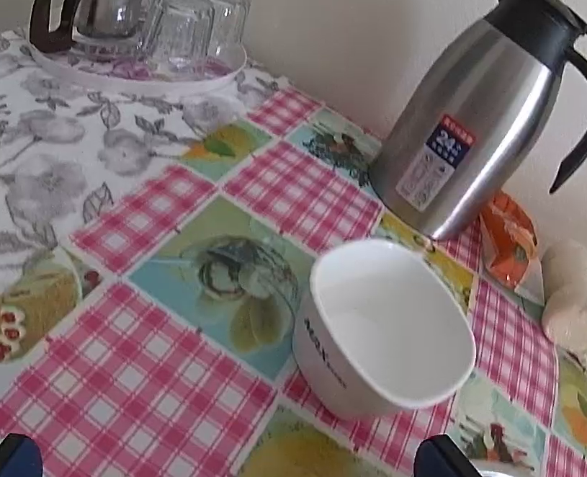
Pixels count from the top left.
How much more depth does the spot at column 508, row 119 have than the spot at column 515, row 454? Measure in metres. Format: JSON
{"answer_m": 0.059}
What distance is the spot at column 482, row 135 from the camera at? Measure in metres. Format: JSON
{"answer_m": 0.368}
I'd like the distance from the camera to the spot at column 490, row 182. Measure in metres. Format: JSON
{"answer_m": 0.402}
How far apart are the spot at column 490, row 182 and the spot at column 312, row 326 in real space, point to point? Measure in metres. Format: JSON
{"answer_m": 0.269}
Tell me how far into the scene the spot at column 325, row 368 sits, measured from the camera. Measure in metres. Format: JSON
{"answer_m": 0.238}
